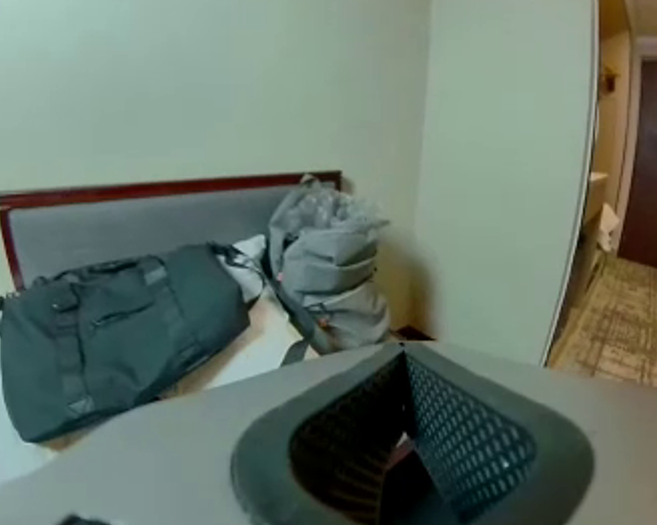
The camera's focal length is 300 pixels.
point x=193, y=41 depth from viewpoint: 0.60 meters
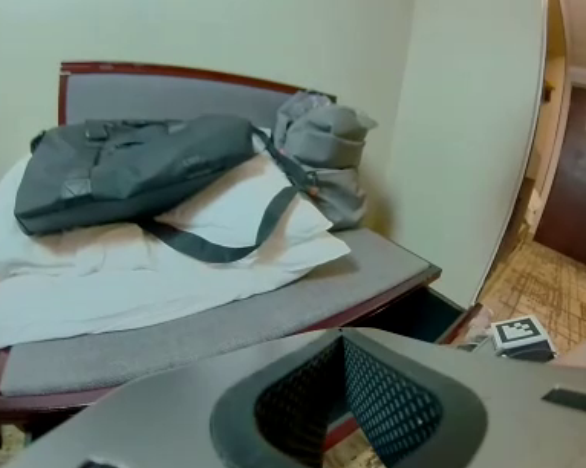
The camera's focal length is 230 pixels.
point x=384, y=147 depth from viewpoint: 1.09 meters
